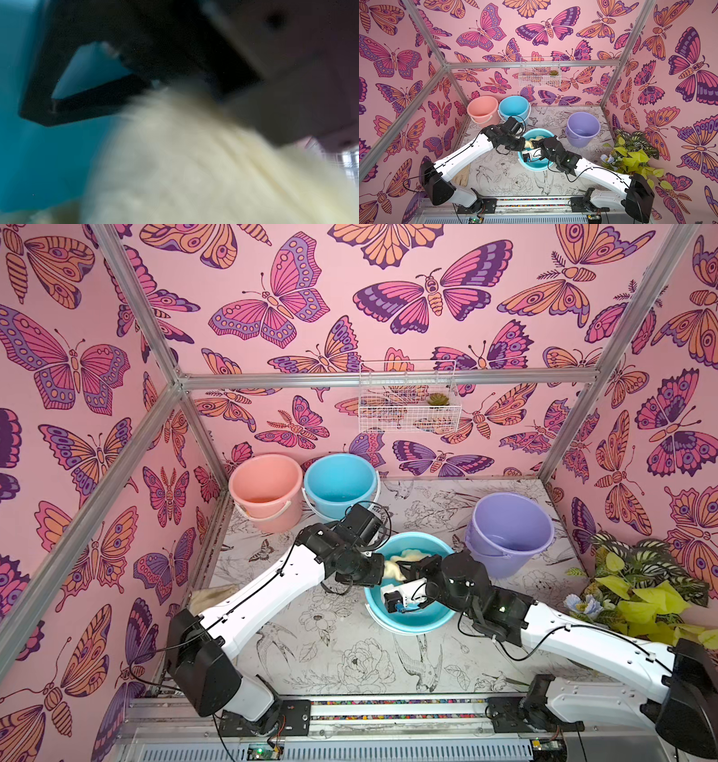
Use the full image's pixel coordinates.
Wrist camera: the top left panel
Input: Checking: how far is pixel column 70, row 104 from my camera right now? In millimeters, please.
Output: 84 mm.
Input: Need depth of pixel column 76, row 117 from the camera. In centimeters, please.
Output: 8.9 cm.
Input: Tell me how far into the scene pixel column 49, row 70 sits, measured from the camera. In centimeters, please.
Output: 6.4 cm.
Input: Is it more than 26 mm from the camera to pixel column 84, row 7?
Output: Yes.
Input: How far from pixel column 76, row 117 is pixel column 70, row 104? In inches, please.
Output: 0.3 in.
